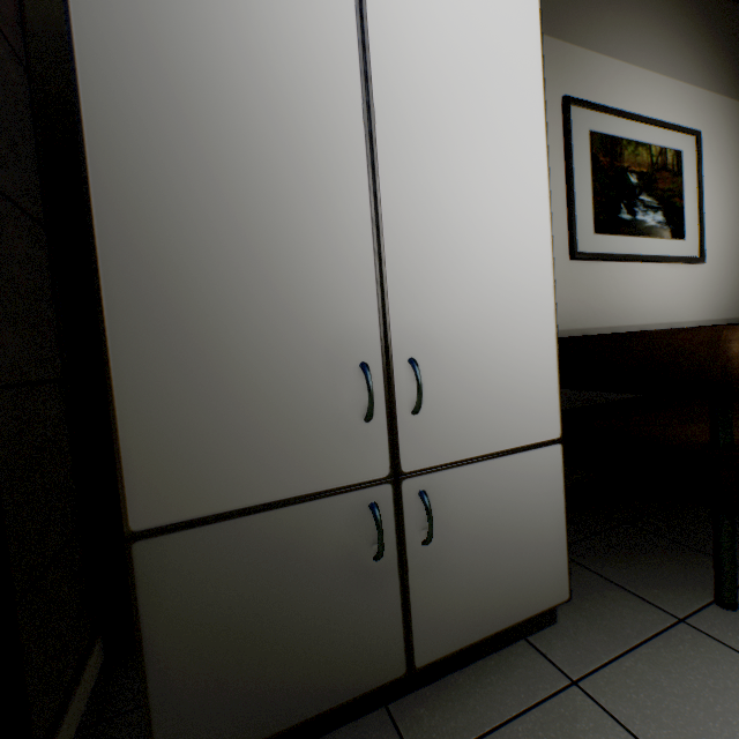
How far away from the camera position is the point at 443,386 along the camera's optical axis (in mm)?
1012

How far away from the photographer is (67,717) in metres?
0.97

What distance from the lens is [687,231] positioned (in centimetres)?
252

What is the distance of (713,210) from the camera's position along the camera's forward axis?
8.69ft

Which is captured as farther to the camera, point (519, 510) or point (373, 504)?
point (519, 510)

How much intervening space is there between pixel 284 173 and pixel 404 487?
2.68 ft

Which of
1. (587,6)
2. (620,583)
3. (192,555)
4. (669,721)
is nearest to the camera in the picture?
(192,555)

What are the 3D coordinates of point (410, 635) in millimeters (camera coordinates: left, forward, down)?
(-109, 983, 708)

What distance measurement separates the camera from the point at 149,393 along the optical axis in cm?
74

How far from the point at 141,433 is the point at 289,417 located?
29 cm

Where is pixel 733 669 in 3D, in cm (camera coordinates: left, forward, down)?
(-102, 104, 84)

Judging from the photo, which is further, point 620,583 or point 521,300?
point 620,583

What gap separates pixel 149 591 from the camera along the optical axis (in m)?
0.75

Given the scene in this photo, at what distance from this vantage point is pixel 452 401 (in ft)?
3.35

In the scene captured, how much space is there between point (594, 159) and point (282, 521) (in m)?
2.54

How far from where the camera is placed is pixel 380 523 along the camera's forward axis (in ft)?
2.97

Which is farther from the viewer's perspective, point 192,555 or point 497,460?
point 497,460

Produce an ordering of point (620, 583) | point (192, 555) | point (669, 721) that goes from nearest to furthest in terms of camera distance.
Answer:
1. point (192, 555)
2. point (669, 721)
3. point (620, 583)

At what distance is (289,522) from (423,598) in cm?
45

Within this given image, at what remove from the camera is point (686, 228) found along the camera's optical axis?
2.52 meters

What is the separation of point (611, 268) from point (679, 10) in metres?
1.88

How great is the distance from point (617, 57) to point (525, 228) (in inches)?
83.0

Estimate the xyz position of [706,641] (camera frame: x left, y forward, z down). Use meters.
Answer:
(-1.04, 1.14, 0.84)
